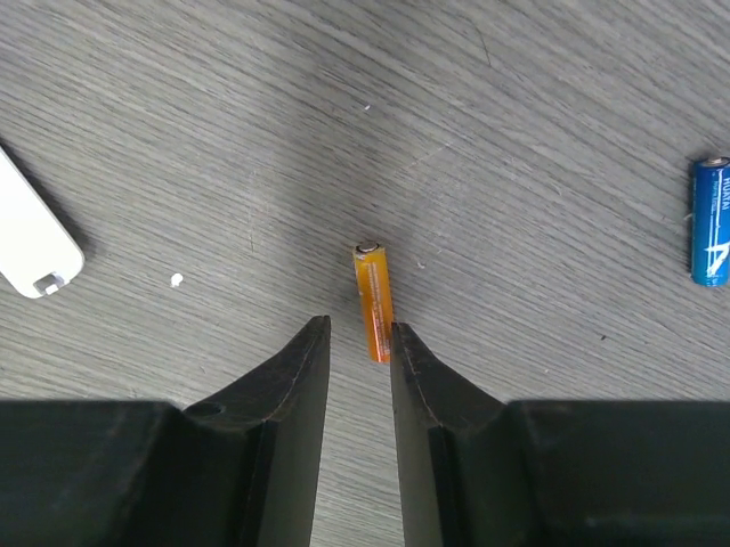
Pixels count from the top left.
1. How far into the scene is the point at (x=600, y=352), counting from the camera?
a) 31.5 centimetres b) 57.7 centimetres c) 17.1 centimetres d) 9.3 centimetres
c
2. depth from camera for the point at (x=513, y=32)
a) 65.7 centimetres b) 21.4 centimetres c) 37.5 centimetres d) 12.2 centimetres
d
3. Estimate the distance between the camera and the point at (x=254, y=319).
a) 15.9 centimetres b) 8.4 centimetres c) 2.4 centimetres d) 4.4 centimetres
a
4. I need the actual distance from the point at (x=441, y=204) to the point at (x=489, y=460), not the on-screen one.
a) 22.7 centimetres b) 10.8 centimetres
b
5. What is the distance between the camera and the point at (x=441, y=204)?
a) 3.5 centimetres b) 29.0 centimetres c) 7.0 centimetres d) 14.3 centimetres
d
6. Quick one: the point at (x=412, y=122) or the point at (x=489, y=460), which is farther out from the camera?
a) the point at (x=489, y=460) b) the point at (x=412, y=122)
b
